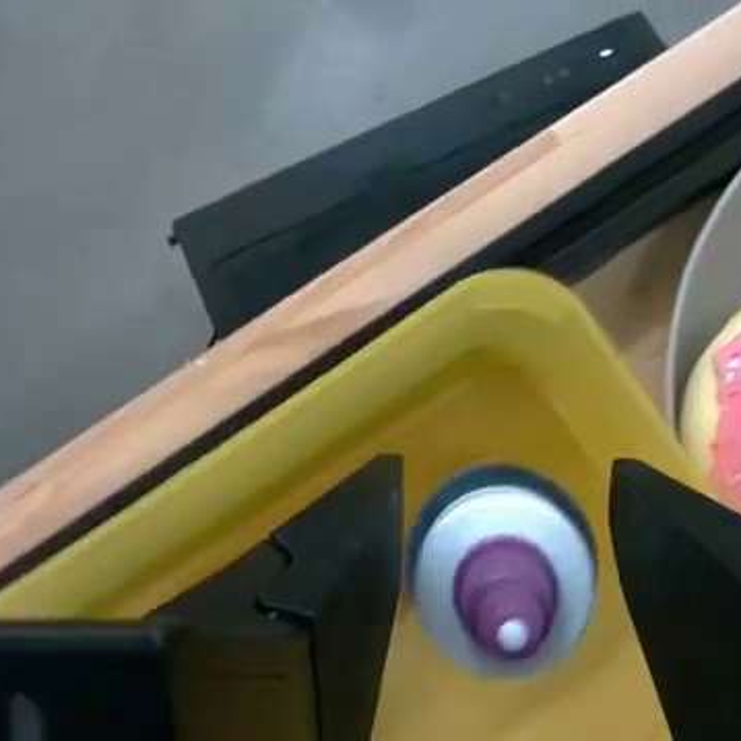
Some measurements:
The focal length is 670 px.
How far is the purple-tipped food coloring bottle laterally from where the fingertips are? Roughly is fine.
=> Left: 4 mm
